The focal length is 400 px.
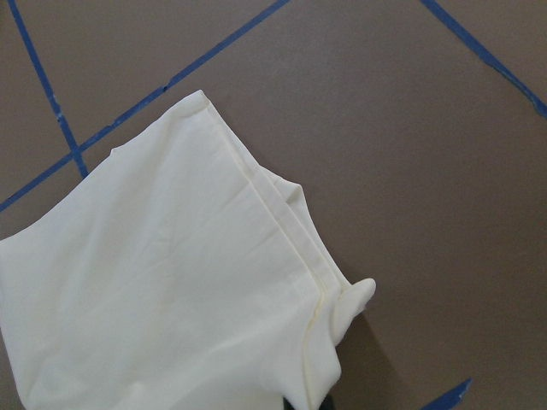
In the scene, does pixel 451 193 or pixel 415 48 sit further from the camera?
pixel 415 48

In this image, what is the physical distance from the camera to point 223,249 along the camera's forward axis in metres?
0.369

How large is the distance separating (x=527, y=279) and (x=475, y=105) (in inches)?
5.98

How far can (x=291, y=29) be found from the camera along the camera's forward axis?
41.8cm

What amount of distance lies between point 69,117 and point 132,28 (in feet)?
0.432

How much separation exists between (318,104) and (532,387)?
0.946 feet

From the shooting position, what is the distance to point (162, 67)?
17.73 inches

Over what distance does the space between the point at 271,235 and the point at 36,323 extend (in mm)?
259

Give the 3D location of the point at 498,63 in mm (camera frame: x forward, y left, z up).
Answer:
(349, -199, 124)

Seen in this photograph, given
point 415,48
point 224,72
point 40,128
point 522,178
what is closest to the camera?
point 522,178

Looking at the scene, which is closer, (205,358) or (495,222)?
(495,222)

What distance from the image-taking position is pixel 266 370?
0.296 metres

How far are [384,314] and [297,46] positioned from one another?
0.910 ft

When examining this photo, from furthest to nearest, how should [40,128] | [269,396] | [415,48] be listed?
1. [40,128]
2. [415,48]
3. [269,396]

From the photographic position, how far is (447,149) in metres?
0.342

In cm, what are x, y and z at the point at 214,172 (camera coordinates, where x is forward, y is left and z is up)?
(39.4, 5.9, 3.2)

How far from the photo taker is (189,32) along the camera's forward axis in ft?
1.491

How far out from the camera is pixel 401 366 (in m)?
0.306

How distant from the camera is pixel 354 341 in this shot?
31.9cm

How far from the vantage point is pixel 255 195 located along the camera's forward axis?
1.229 ft

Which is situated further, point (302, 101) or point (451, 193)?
point (302, 101)

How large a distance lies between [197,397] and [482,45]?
39.7cm

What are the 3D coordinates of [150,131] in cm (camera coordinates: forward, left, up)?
(42.8, 13.4, 7.9)
